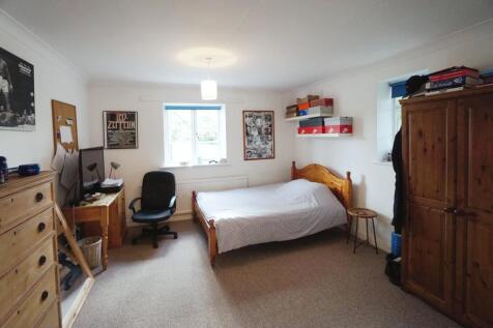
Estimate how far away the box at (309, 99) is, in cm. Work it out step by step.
Endpoints: (296, 102), (319, 95)
True size ≈ 41.0 cm
Size in the image = sqrt((319 - 296)^2 + (102 - 95)^2) = 24 px
Focal length ≈ 210 px
Depth = focal length * true size / size in the image = 210 * 41.0 / 24 = 358.8 cm
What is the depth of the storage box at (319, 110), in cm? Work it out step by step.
Endpoints: (308, 110), (333, 110)
True size ≈ 40.7 cm
Size in the image = 333 - 308 = 25 px
Depth = focal length * true size / size in the image = 210 * 40.7 / 25 = 341.9 cm
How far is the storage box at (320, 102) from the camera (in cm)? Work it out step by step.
Endpoints: (310, 102), (333, 101)
True size ≈ 37.2 cm
Size in the image = sqrt((333 - 310)^2 + (102 - 101)^2) = 23 px
Depth = focal length * true size / size in the image = 210 * 37.2 / 23 = 339.7 cm
